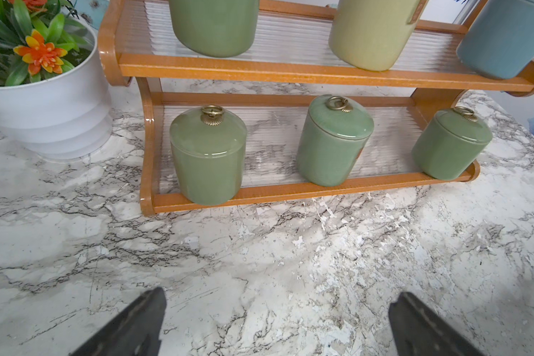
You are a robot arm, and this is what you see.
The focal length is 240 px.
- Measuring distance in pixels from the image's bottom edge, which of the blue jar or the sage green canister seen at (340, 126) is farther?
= the blue jar
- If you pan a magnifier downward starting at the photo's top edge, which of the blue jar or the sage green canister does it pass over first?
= the blue jar
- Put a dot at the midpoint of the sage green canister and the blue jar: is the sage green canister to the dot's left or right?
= left
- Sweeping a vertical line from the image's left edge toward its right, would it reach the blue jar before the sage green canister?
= no
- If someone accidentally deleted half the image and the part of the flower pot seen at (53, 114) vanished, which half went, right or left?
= left
